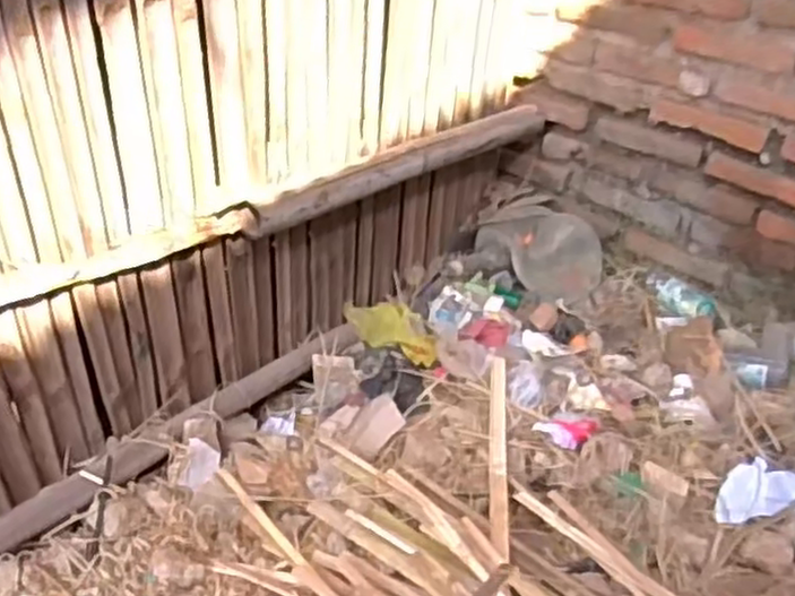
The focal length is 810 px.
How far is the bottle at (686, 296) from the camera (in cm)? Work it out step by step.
Opposite edges: (651, 293), (715, 301)
Actual span: about 11.9 cm
Apparent span = sqrt((715 - 651)^2 + (301 - 293)^2) = 64 px
Depth = focal length * actual span / apparent span = 810 * 11.9 / 64 = 150.6 cm
